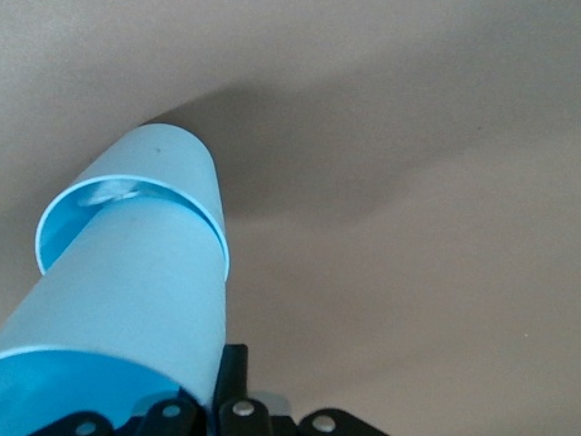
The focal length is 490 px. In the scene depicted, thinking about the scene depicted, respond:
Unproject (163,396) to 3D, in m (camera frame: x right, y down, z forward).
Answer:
(-0.045, 0.063, 0.173)

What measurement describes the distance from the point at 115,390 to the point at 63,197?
0.071 metres

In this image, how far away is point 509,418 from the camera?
1.213 ft

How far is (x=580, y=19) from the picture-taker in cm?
22.7

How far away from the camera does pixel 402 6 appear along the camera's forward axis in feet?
0.726

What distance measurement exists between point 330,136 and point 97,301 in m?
0.161

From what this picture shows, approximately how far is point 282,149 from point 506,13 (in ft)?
0.398

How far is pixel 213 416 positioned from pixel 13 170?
196 millimetres

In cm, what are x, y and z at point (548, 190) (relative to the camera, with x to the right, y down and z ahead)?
(13.9, -1.5, 27.3)

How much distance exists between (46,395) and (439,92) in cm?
21.2

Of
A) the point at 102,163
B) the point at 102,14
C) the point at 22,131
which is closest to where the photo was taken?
the point at 102,163

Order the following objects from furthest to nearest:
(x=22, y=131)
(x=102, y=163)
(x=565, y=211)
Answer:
(x=565, y=211) → (x=22, y=131) → (x=102, y=163)

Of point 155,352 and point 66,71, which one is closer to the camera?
point 155,352

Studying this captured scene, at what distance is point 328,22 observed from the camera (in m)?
0.223

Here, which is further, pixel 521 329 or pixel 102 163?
pixel 521 329

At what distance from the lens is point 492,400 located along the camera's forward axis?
0.359 metres

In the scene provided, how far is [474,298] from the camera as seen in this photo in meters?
0.311

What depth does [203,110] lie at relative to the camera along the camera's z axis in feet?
0.777

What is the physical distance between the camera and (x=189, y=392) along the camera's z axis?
0.408ft

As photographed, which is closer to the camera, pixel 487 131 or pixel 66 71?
pixel 66 71

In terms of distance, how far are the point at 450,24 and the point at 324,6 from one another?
0.194 ft

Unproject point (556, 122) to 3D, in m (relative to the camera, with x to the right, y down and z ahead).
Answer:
(0.133, -0.048, 0.253)

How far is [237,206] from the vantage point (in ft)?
0.874
